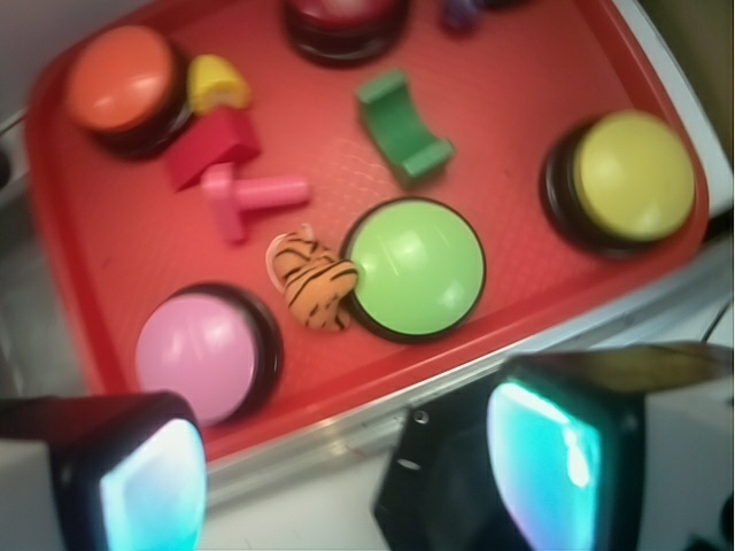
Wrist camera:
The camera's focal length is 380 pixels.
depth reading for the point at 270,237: 241 mm
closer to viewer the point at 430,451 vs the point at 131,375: The point at 430,451
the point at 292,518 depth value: 225 mm
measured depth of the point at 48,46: 263 mm
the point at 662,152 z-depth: 196 mm
